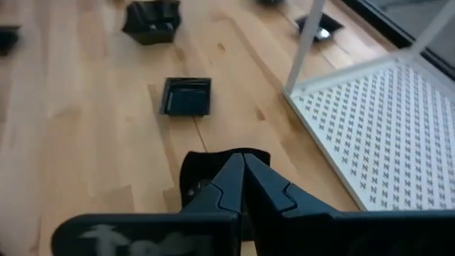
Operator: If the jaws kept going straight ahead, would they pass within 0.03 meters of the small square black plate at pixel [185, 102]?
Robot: No
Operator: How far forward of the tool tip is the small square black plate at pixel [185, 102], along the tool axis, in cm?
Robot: 19.3 centimeters
